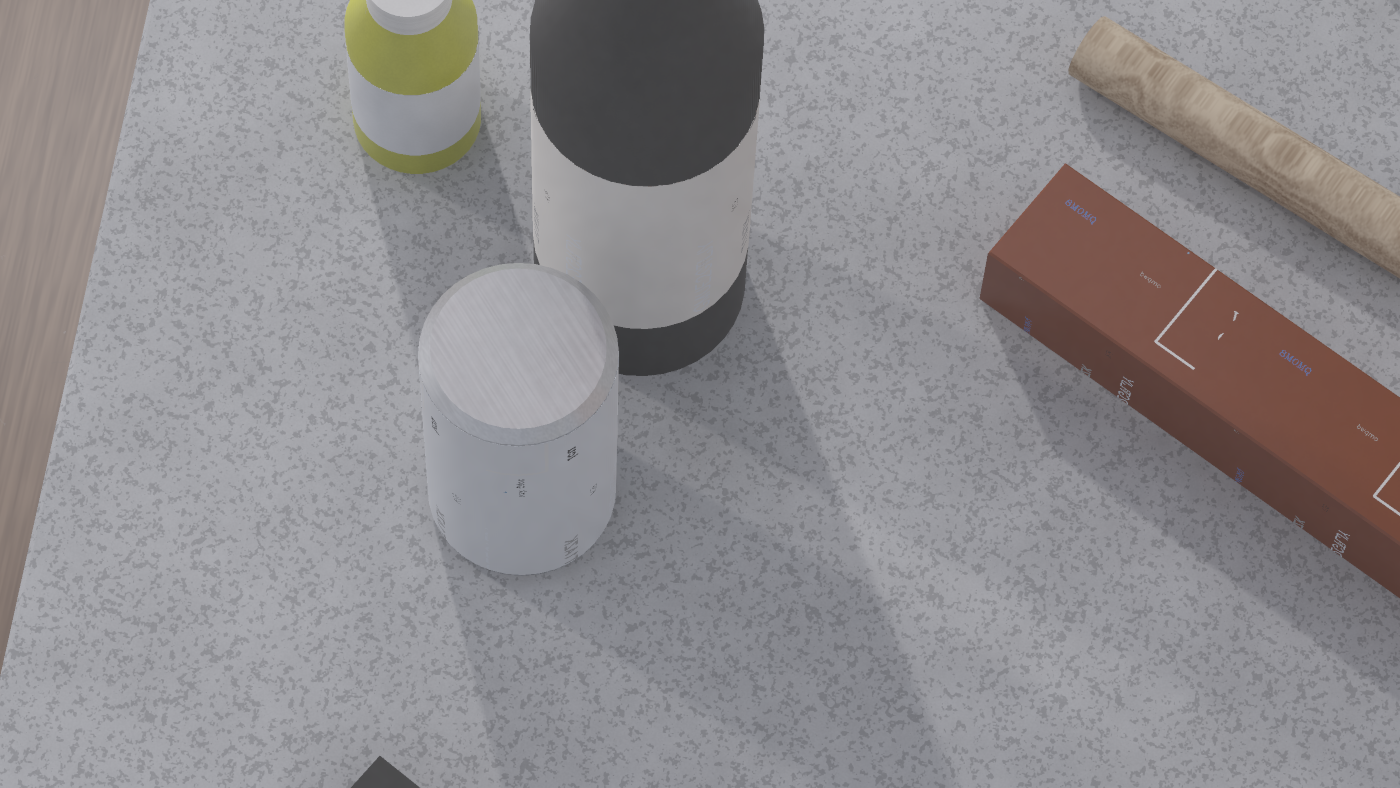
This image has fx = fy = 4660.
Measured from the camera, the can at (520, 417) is 5.0 feet away.
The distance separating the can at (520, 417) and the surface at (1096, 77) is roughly 1.0 feet.
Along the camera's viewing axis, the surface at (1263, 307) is 5.4 feet out.
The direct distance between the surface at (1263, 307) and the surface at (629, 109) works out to 0.9 feet.
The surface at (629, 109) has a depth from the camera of 4.9 feet.
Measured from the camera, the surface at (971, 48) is 5.6 feet away.
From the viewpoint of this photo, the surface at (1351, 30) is 5.7 feet away.
